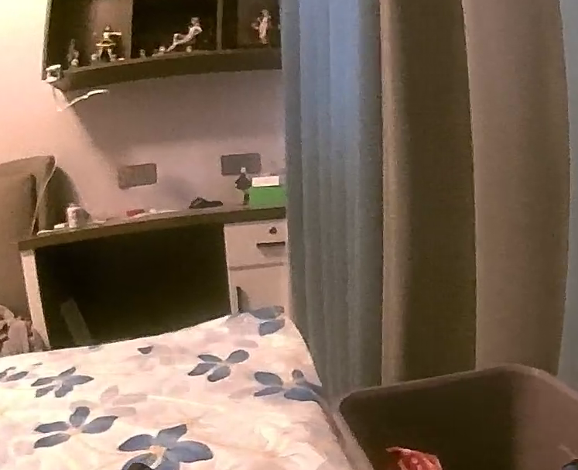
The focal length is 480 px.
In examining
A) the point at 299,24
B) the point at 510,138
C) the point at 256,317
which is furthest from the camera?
the point at 299,24

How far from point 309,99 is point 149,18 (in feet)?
3.555

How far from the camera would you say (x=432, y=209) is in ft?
1.851

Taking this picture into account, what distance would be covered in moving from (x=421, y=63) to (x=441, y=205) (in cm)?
18.0

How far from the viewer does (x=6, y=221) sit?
1734mm

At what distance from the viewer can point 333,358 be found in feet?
3.324

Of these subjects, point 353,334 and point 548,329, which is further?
point 353,334

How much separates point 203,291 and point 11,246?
84.3 centimetres

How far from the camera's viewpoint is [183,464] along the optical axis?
1.307ft

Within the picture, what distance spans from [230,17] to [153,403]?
5.645 feet

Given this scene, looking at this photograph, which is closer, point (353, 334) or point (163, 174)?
point (353, 334)

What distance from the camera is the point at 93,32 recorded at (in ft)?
6.206

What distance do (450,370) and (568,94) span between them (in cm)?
37.6

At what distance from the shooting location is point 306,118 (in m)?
1.244

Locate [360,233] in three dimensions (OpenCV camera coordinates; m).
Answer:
(0.109, -0.003, 0.738)

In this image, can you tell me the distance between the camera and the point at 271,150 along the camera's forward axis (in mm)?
2185

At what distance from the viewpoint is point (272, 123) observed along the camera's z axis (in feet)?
7.125

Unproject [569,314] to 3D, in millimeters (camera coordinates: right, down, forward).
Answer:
(274, 69, 408)

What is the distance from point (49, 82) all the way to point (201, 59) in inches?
24.74

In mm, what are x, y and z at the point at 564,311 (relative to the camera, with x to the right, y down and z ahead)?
(274, 67, 417)

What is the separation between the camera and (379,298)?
724 millimetres

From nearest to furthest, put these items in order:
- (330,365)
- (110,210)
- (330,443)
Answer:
1. (330,443)
2. (330,365)
3. (110,210)

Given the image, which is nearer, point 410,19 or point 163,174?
point 410,19
